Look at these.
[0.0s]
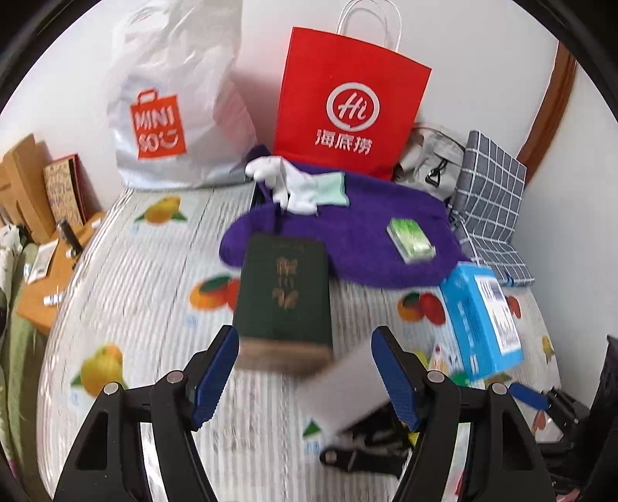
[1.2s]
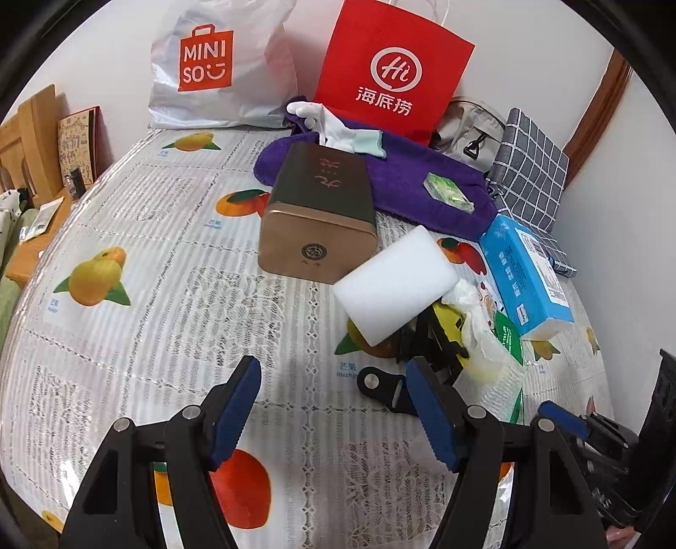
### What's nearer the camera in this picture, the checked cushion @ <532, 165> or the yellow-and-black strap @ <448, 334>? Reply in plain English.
Going with the yellow-and-black strap.

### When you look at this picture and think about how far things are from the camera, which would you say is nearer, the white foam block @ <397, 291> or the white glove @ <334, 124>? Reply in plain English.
The white foam block is closer.

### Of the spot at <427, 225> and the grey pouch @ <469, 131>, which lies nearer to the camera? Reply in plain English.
The spot at <427, 225>, by the look of it.

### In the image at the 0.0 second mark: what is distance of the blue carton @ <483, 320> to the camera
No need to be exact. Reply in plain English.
It's about 0.22 m away.

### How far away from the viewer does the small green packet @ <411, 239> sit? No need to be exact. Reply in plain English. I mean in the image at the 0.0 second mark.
Roughly 0.32 m from the viewpoint.

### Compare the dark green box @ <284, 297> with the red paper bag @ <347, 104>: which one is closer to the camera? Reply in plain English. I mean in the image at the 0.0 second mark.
The dark green box, by the look of it.

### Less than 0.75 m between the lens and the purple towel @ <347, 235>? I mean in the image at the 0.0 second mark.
Yes.

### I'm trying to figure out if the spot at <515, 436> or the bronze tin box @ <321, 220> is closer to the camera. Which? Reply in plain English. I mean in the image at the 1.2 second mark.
It's the spot at <515, 436>.

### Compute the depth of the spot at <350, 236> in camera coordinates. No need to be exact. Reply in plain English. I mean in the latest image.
Close to 0.17 m.

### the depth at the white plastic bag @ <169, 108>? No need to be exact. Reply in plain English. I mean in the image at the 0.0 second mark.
It's roughly 0.21 m from the lens.

